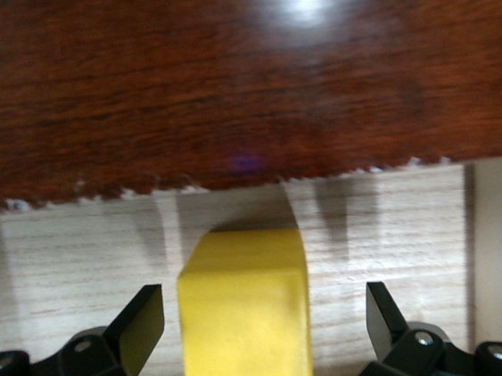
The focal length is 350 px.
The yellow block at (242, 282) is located 1.6 in from the end effector's fingertips.
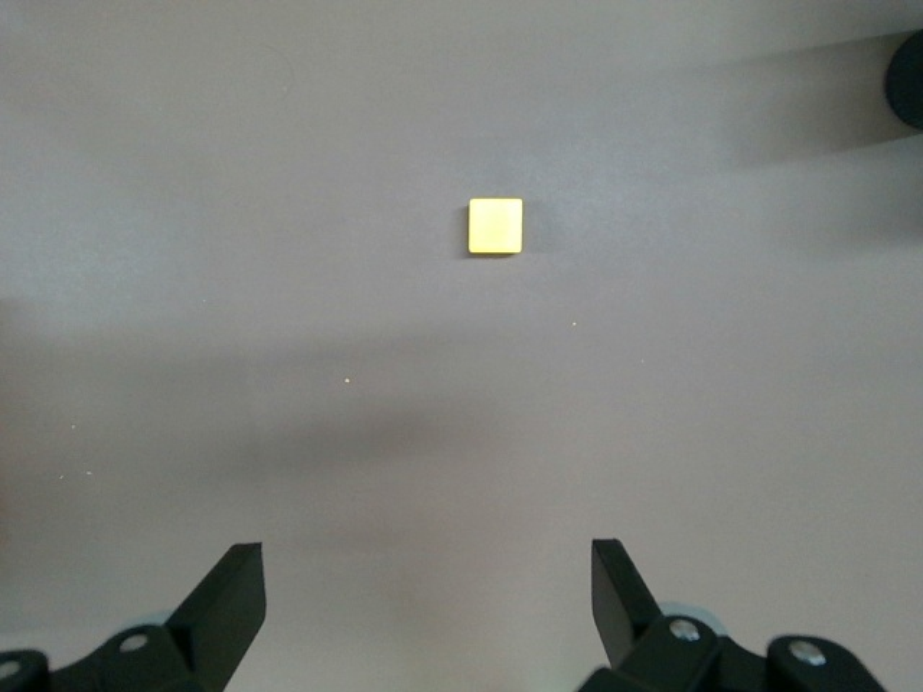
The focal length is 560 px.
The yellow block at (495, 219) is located 15.8 in from the end effector's fingertips.
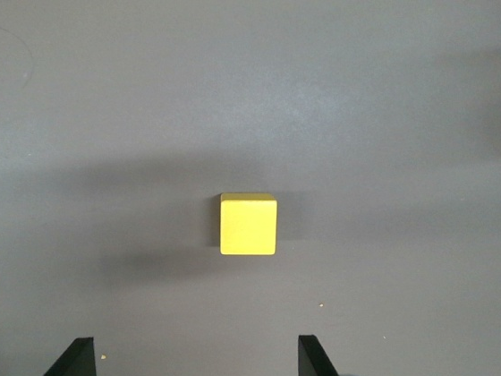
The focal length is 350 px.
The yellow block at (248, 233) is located 6.1 in from the end effector's fingertips.
